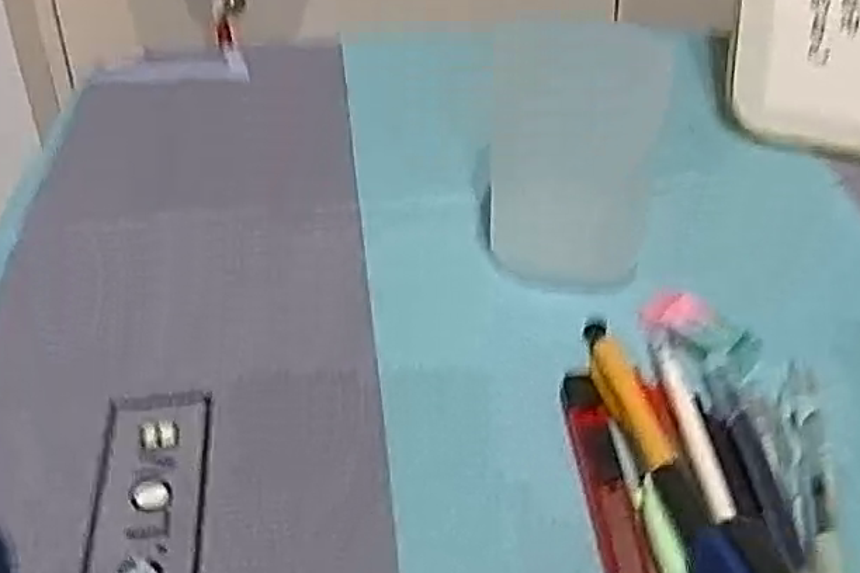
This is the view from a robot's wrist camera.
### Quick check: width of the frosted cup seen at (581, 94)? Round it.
Roughly 6 cm

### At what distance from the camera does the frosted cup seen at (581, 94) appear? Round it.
Roughly 29 cm

